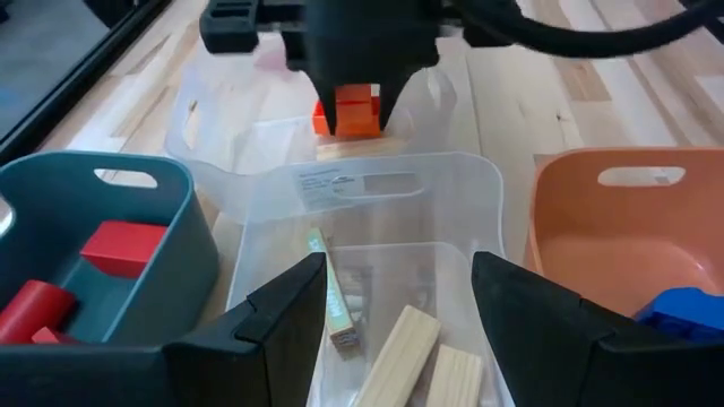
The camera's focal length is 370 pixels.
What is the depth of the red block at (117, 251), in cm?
26.8
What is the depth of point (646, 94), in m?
0.352
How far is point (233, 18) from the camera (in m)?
0.197
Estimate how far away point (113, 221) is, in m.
0.261
